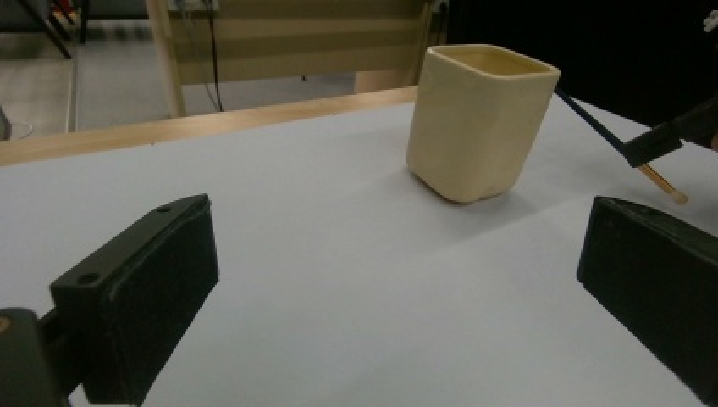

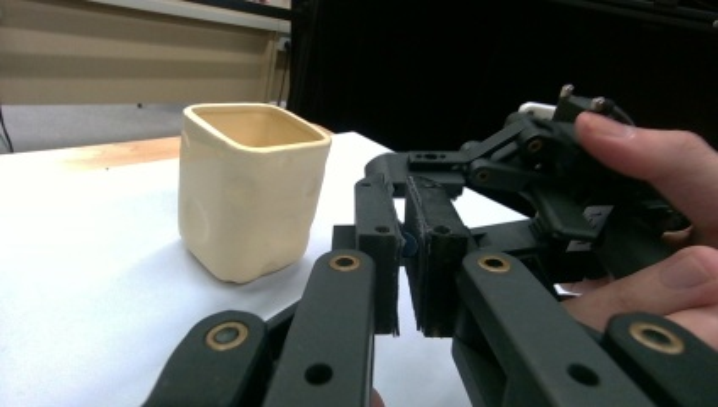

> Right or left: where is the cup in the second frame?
left
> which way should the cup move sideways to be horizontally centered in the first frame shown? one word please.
left
